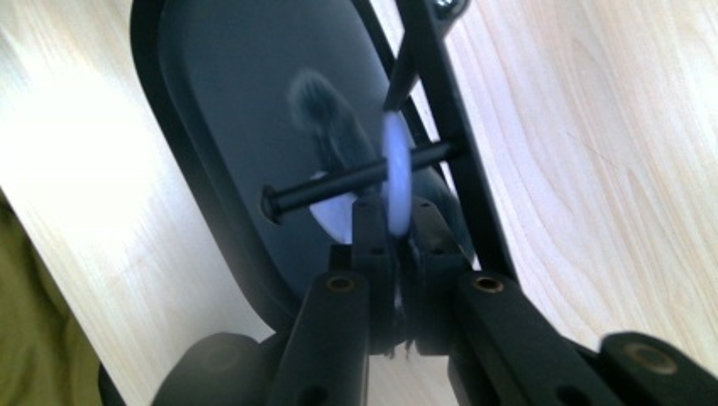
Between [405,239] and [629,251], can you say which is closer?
[405,239]

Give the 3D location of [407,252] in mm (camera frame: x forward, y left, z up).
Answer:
(90, -12, -12)

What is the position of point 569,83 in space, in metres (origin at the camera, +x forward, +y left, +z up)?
(0.252, -0.146, 0.083)

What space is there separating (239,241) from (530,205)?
8.42 inches

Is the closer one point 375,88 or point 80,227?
point 375,88

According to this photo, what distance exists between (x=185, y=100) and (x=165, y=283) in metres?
0.138

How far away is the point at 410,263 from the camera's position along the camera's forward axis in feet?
0.285

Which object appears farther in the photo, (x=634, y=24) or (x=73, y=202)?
(x=73, y=202)

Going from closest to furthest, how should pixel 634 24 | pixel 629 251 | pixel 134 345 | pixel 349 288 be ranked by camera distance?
pixel 349 288 < pixel 634 24 < pixel 629 251 < pixel 134 345

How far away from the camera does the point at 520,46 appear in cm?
25.0

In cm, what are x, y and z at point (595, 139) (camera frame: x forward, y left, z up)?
(25.5, -16.6, 4.5)

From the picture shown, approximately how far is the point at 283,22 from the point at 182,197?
144 millimetres

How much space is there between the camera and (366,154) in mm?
259

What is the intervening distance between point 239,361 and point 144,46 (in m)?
0.257

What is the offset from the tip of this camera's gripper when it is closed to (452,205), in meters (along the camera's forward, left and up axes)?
(0.143, -0.057, 0.007)

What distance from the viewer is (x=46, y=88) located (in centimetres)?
26.3

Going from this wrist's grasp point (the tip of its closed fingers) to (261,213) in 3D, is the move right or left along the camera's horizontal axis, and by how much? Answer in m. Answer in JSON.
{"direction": "left", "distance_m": 0.079}

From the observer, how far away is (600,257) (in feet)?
0.877

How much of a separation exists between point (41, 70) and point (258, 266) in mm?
209

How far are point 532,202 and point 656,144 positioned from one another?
9.2 centimetres

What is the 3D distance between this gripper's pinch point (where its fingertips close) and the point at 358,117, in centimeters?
15.9

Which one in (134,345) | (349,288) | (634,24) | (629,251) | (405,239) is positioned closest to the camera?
(349,288)

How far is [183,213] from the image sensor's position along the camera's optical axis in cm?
27.2

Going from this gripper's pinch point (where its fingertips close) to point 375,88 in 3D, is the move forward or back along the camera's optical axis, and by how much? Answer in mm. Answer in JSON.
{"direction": "forward", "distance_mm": 140}

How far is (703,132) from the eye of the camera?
9.90 inches

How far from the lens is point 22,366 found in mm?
329

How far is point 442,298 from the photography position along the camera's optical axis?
79 millimetres
